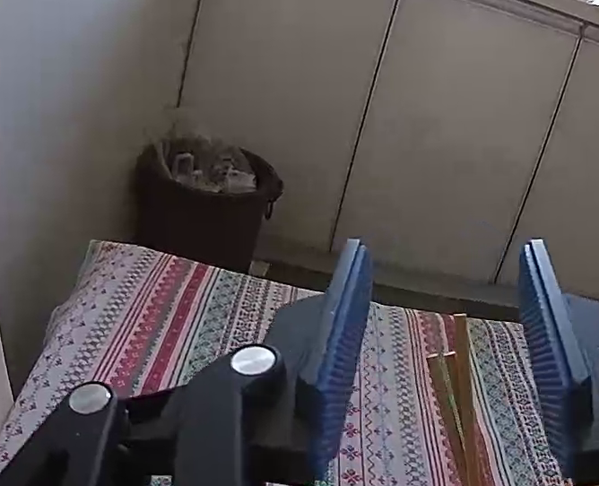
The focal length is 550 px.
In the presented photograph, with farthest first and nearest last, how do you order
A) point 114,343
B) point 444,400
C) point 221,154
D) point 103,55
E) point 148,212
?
point 221,154, point 148,212, point 103,55, point 114,343, point 444,400

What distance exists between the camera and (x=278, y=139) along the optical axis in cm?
113.9

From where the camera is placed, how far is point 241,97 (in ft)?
3.636

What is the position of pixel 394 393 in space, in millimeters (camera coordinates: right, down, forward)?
(89, 154, 544)

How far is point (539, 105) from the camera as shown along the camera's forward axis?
3.423 ft

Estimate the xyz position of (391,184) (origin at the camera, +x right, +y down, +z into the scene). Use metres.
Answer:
(0.195, -0.124, 1.158)

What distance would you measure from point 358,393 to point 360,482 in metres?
0.112

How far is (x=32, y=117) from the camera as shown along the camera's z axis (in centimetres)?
55.3

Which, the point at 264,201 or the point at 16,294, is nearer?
the point at 16,294

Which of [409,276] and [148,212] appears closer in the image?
[148,212]

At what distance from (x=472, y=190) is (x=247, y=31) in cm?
57.9

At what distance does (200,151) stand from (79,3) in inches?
20.63

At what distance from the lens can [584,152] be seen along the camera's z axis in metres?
1.079

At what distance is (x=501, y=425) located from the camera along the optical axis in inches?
20.50

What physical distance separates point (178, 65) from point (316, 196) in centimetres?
39.9

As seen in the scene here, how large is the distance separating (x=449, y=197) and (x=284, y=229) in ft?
1.212

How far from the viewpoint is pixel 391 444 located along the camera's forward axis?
483mm

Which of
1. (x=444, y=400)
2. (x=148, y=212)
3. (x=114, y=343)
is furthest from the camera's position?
(x=148, y=212)

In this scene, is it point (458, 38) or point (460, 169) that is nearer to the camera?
point (458, 38)

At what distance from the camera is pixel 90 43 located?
63.9cm

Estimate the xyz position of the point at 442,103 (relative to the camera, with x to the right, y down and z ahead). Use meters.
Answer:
(0.287, -0.281, 1.065)

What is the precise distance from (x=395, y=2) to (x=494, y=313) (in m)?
0.751

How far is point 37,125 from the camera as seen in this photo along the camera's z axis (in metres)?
0.571
